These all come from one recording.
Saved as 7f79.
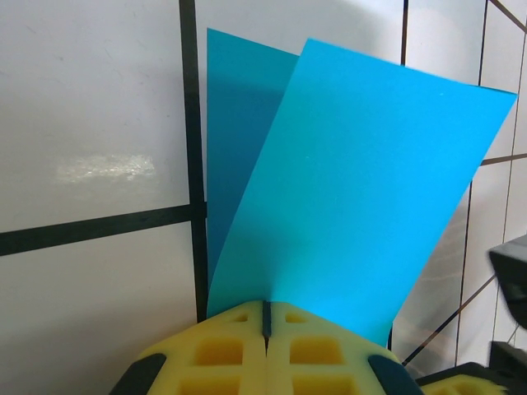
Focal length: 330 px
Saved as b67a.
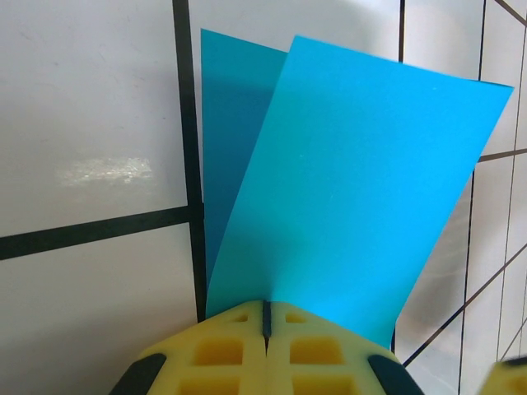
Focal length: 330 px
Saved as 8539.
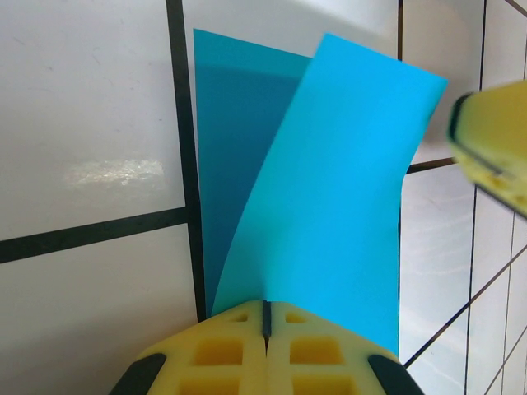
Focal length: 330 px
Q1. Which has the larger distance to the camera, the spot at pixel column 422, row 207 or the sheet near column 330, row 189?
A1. The spot at pixel column 422, row 207 is the more distant one.

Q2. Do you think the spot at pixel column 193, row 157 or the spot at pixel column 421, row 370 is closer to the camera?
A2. The spot at pixel column 193, row 157 sits closer.

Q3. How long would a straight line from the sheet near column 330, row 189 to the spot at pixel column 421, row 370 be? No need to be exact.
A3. I get 14 cm.

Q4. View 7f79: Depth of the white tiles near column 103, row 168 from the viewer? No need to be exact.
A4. It's 6 cm away.

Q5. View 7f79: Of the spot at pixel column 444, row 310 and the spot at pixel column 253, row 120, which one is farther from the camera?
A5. Looks like the spot at pixel column 444, row 310.

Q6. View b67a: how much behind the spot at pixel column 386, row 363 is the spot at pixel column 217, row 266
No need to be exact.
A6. By about 2 cm.

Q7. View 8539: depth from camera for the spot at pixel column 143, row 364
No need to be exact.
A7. The camera is 6 cm from the spot at pixel column 143, row 364.

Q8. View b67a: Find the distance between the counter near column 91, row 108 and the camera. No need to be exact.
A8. Around 6 cm.

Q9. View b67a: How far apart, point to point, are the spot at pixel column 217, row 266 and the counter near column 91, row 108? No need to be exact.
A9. Just about 5 cm.

